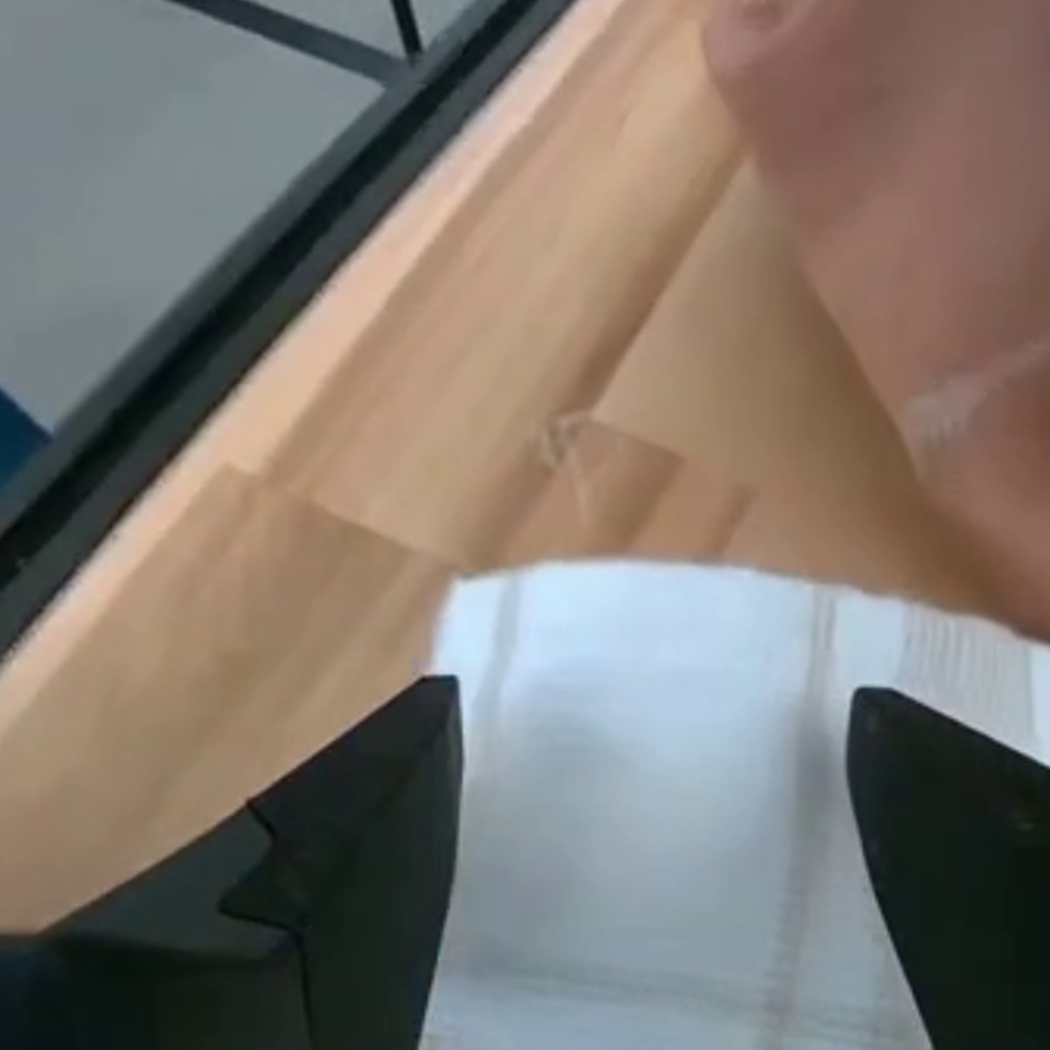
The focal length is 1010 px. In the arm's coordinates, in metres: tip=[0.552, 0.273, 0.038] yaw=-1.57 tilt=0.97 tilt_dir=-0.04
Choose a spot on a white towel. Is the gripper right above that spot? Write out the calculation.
White towel: at (670, 973)
Going straight down, the gripper lands at: (646, 770)
Error right in the image ≈ 0.002 m
Error up in the image ≈ -0.021 m
Image right, in the arm's axes = (cos(yaw), sin(yaw)) = (cos(-1.57), sin(-1.57)) = (0.001, -1.000)
Image up, in the arm's axes = (-sin(yaw), cos(yaw)) = (1.000, 0.001)
Move = error right * image right + error up * image up = 0.002 * (0.001, -1.000) + (-0.021) * (1.000, 0.001) = (-0.021, -0.002) m
Target = tip + move = (0.552, 0.273) + (-0.021, -0.002) = (0.531, 0.271) m
Distance to move = sqrt((-0.021)^2 + (-0.002)^2) = 0.021 m
Lined up (within 0.02 m)? 0.021 >= 0.02, so no
